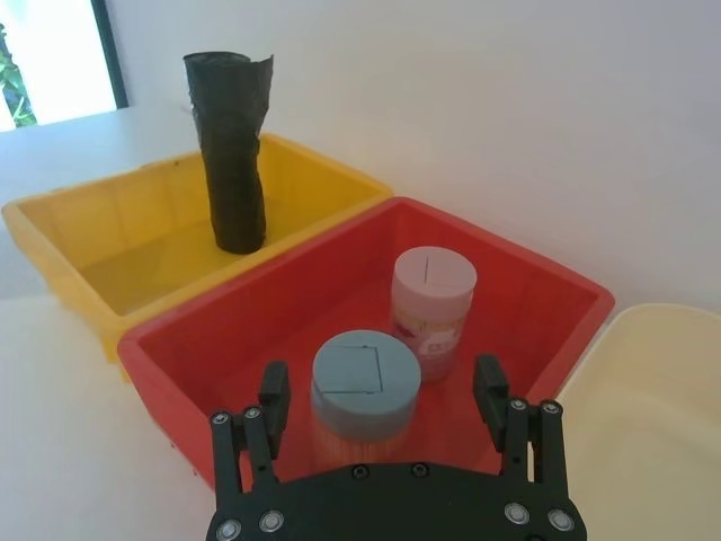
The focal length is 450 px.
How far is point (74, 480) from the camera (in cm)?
23.7
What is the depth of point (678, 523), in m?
0.240
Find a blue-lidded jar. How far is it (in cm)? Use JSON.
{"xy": [367, 379], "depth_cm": 19.9}
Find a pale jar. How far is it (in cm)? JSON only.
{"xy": [433, 299], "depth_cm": 25.3}
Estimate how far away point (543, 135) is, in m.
0.341
